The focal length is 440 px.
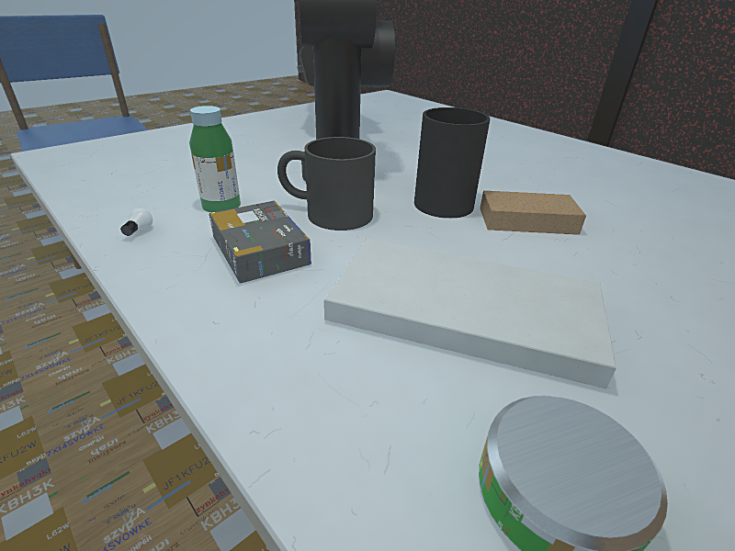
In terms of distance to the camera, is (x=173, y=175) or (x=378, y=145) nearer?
(x=173, y=175)

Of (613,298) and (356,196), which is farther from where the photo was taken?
(356,196)

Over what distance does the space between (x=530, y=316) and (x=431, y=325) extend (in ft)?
0.256

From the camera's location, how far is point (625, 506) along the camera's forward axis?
0.201 metres

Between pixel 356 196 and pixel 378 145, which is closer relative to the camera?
pixel 356 196

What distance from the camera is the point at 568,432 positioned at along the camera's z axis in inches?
9.15

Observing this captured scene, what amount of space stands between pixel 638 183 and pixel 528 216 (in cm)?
26.1

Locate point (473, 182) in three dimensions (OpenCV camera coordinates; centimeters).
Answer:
(12.1, -10.6, 49.9)

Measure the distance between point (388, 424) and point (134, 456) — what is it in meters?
1.078

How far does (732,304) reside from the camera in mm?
391

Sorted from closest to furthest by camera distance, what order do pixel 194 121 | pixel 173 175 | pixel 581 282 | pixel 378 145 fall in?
pixel 581 282
pixel 194 121
pixel 173 175
pixel 378 145

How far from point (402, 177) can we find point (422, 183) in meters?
0.109

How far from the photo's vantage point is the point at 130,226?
443 mm

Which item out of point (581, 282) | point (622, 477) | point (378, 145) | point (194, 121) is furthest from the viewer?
point (378, 145)

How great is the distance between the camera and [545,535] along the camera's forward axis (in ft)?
0.644

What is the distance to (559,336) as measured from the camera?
31.6cm

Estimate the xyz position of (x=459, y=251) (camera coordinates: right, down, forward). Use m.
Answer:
(0.095, -0.025, 0.453)

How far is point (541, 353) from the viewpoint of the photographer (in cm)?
30.5

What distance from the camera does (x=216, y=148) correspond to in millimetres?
467

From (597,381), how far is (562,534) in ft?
0.454

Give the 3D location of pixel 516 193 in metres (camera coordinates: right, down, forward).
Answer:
(0.176, -0.097, 0.518)

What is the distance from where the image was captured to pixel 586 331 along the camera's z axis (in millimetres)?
322

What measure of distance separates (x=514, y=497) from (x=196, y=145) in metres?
0.434
